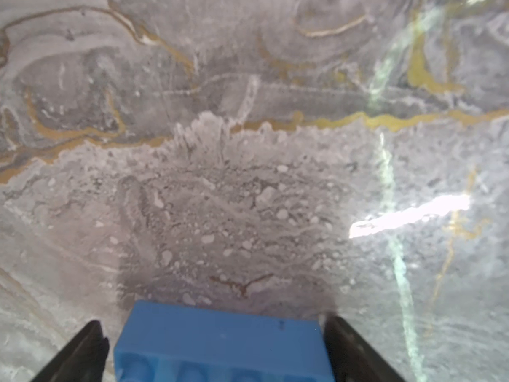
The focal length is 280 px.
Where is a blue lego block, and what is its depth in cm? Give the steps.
Location: (209, 369)
Edge pixels: (115, 364), (329, 364)
Size in the image = 329 − 115 = 214 px
True size ≈ 6.2 cm
Depth = focal length × true size ÷ size in the image = 280 × 6.2 ÷ 214 = 8.1 cm
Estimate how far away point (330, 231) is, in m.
0.09
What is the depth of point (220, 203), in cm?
8.6
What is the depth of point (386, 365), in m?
0.07
